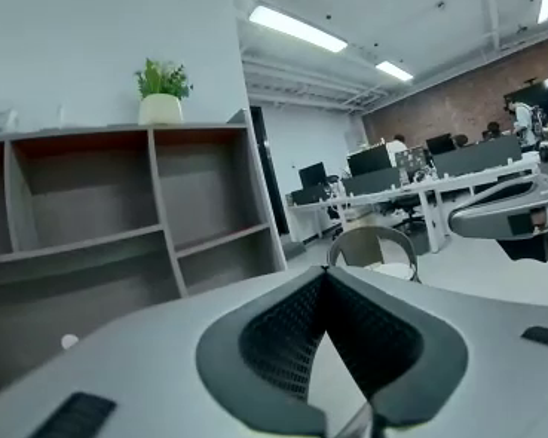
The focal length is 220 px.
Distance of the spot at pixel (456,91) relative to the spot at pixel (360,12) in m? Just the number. 3.24
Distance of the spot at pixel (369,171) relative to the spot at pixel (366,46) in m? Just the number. 2.02
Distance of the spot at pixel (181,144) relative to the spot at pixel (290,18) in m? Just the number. 1.63
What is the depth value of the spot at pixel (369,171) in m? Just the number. 2.51
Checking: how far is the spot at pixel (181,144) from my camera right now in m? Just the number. 0.61
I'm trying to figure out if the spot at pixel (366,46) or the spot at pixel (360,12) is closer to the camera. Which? spot at pixel (360,12)
